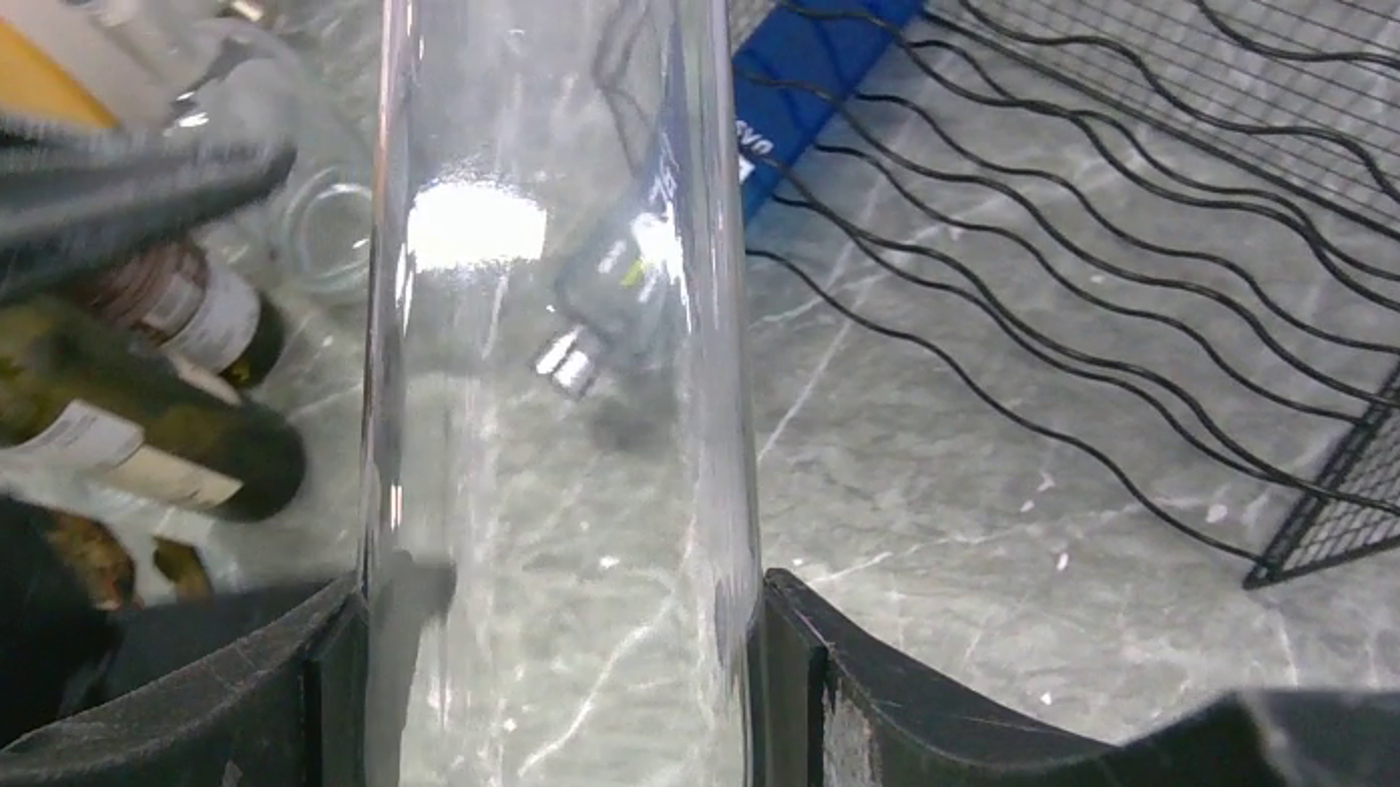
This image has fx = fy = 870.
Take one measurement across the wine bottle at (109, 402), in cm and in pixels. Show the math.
Physical size ≈ 6.3 cm
Edge pixels: (77, 471), (137, 344)
Apparent size = √((137 - 77)² + (471 - 344)²) = 140 px
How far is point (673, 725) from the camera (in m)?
0.130
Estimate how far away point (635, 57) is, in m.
0.148
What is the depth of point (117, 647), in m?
0.183
